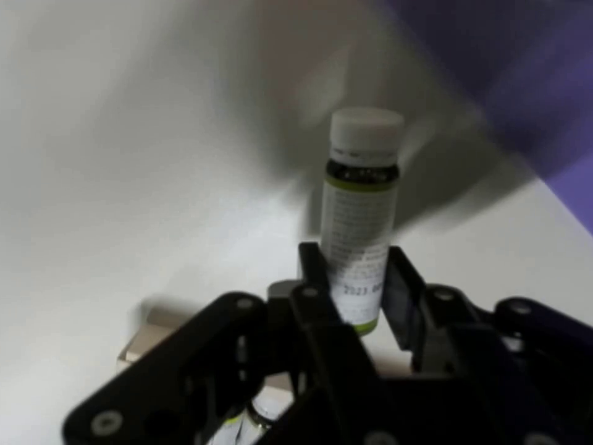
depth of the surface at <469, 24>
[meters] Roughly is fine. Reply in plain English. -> Relative to the camera, the surface at <469, 24> sits at a depth of 0.16 meters.
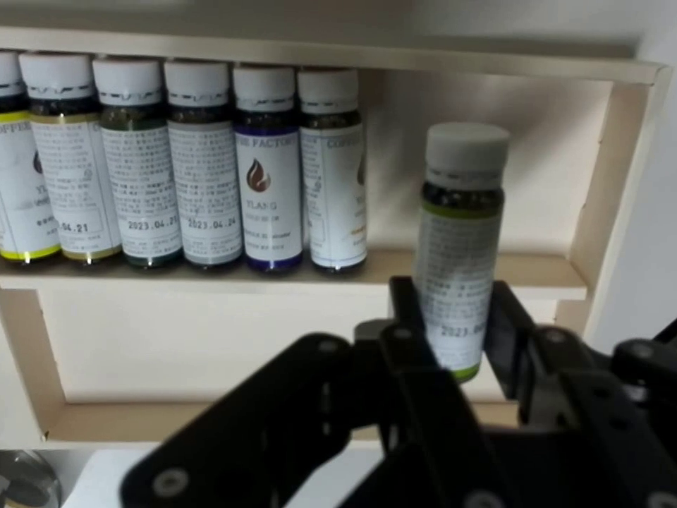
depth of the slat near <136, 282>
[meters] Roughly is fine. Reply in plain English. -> Relative to the camera, the slat near <136, 282> sits at a depth of 0.21 meters.
